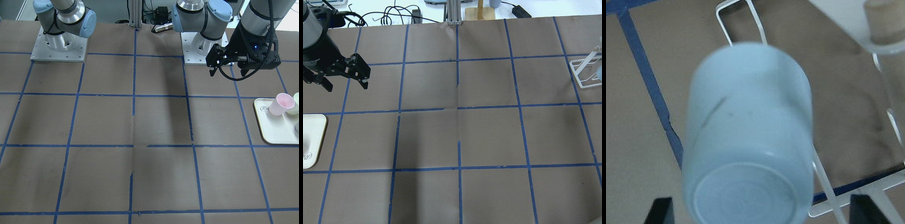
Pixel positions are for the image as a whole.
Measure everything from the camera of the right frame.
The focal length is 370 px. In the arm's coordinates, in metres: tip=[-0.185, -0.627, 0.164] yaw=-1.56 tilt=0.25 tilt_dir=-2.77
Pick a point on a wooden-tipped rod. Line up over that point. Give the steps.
Wooden-tipped rod: pixel (886, 22)
Going straight down, the gripper lands at: (759, 205)
Error right in the image ≈ 0.039 m
Error up in the image ≈ 0.084 m
Image right, in the arm's axes = (cos(yaw), sin(yaw)) = (cos(-1.56), sin(-1.56)) = (0.011, -1.000)
Image up, in the arm's axes = (-sin(yaw), cos(yaw)) = (1.000, 0.011)
Move = error right * image right + error up * image up = 0.039 * (0.011, -1.000) + 0.084 * (1.000, 0.011) = (0.084, -0.038) m
Target = tip + move = (-0.185, -0.627) + (0.084, -0.038) = (-0.101, -0.665) m
Length of the move = sqrt(0.084^2 + (-0.038)^2) = 0.092 m
Lined up to begin with (within 0.02 m)? 0.092 >= 0.02, so no
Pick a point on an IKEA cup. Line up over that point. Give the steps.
IKEA cup: pixel (747, 125)
Going straight down, the gripper lands at: (759, 205)
Error right in the image ≈ -0.004 m
Error up in the image ≈ 0.033 m
Image right, in the arm's axes = (cos(yaw), sin(yaw)) = (cos(-1.56), sin(-1.56)) = (0.011, -1.000)
Image up, in the arm's axes = (-sin(yaw), cos(yaw)) = (1.000, 0.011)
Move = error right * image right + error up * image up = -0.004 * (0.011, -1.000) + 0.033 * (1.000, 0.011) = (0.033, 0.004) m
Target = tip + move = (-0.185, -0.627) + (0.033, 0.004) = (-0.152, -0.623) m
Length of the move = sqrt(0.033^2 + 0.004^2) = 0.033 m
Lined up to begin with (within 0.02 m)? 0.033 >= 0.02, so no
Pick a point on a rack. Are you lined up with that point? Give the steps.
Rack: pixel (835, 4)
Going straight down, the gripper lands at: (759, 205)
Error right in the image ≈ 0.044 m
Error up in the image ≈ 0.081 m
Image right, in the arm's axes = (cos(yaw), sin(yaw)) = (cos(-1.56), sin(-1.56)) = (0.011, -1.000)
Image up, in the arm's axes = (-sin(yaw), cos(yaw)) = (1.000, 0.011)
Move = error right * image right + error up * image up = 0.044 * (0.011, -1.000) + 0.081 * (1.000, 0.011) = (0.081, -0.043) m
Target = tip + move = (-0.185, -0.627) + (0.081, -0.043) = (-0.104, -0.670) m
Length of the move = sqrt(0.081^2 + (-0.043)^2) = 0.092 m
Lined up (within 0.02 m)? 0.092 >= 0.02, so no
